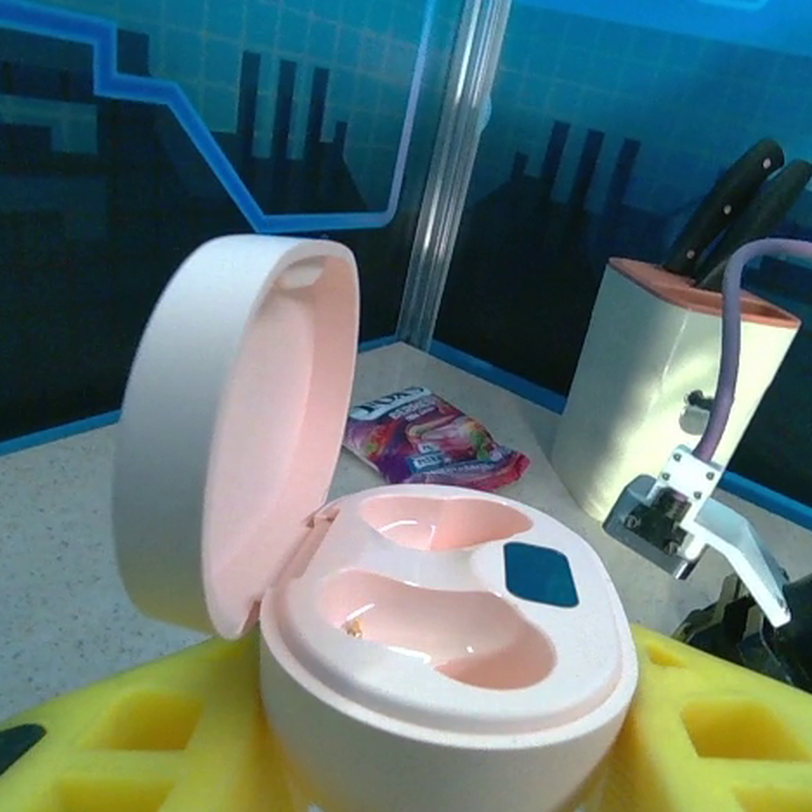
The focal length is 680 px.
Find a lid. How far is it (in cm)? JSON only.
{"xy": [250, 486], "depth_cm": 7.8}
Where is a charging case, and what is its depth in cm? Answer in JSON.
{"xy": [509, 694], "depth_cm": 5.7}
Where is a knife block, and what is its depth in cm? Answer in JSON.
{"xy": [648, 372], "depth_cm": 52.5}
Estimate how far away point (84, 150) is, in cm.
48.7
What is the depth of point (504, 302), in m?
0.86
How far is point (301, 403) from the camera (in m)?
0.09
